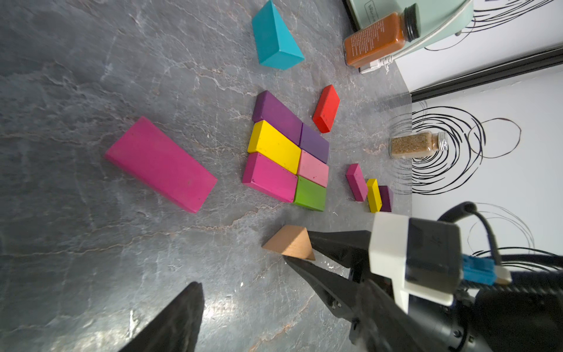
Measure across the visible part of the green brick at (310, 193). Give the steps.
Physical size ≈ 3.0 cm
Opposite edges: (308, 208), (313, 182)
Size in the image = √((313 − 308)² + (208 − 182)²) = 26 px
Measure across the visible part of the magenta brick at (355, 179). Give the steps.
Physical size ≈ 6.6 cm
Opposite edges: (350, 165), (364, 201)
Size in the image = √((364 − 350)² + (201 − 165)²) = 39 px
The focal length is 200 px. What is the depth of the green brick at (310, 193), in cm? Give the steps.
Depth = focal length × physical size ÷ size in the image = 200 × 3.0 ÷ 26 = 23.1 cm
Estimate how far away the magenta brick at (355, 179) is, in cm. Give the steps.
Depth = focal length × physical size ÷ size in the image = 200 × 6.6 ÷ 39 = 33.8 cm
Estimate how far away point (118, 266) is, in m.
0.117
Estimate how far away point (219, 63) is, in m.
0.171
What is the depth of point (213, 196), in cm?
16.2
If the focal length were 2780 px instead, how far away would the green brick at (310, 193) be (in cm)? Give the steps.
Depth = focal length × physical size ÷ size in the image = 2780 × 3.0 ÷ 26 = 320.8 cm
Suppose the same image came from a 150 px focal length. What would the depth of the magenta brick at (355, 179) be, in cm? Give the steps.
Depth = focal length × physical size ÷ size in the image = 150 × 6.6 ÷ 39 = 25.4 cm
